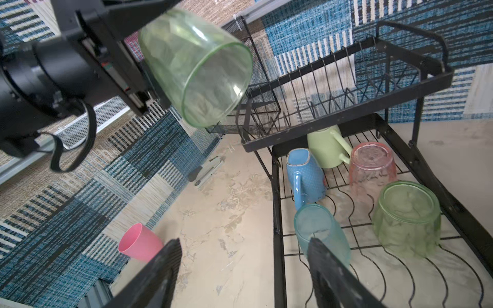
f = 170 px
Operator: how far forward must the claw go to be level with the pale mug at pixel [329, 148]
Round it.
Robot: ~12 in
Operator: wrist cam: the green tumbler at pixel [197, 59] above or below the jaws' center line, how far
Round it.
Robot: up by 3 in
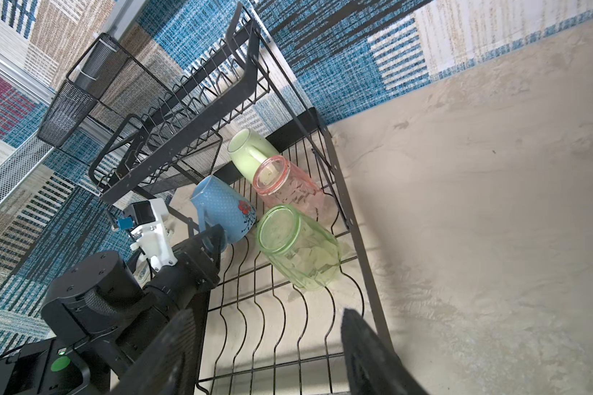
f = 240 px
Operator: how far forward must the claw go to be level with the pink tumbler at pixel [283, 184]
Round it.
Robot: ~10 in
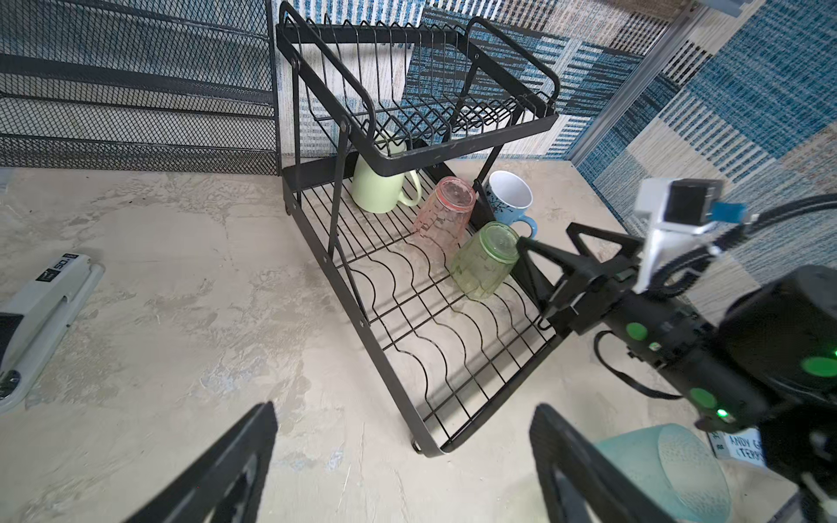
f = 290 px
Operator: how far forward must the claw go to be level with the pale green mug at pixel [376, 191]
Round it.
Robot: ~15 in
